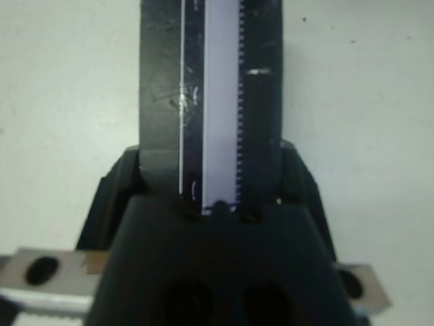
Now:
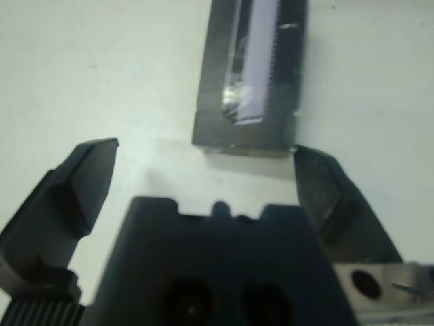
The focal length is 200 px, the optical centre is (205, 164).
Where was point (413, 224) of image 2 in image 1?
[392, 293]
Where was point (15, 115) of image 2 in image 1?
out of view
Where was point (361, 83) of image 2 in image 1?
[347, 119]
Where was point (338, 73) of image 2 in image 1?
[320, 103]
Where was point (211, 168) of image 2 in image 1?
hidden
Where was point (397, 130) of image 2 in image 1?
[385, 185]
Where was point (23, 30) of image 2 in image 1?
out of view
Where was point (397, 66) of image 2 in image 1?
[391, 90]
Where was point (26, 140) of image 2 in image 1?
out of view
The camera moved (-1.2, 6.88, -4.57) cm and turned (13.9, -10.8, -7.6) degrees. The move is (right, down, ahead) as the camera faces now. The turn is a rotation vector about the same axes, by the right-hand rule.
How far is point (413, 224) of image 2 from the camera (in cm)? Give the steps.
In image 1: (392, 293)
Lens distortion: too large to triangulate
Depth ~ 10.7 cm
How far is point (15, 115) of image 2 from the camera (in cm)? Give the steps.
In image 1: out of view, so can't triangulate
Depth ~ 19.3 cm
